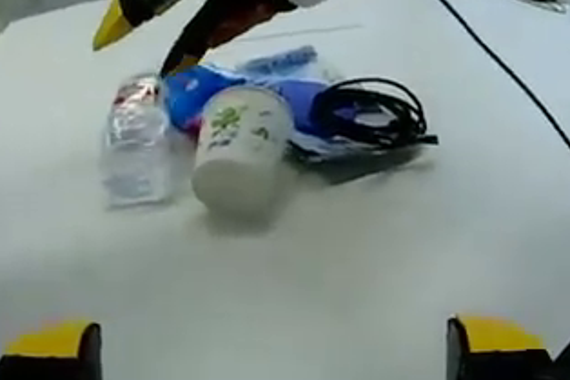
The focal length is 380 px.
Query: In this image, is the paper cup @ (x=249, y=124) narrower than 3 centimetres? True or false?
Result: false
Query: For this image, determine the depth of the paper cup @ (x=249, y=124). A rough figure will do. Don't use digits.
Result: twenty-six centimetres
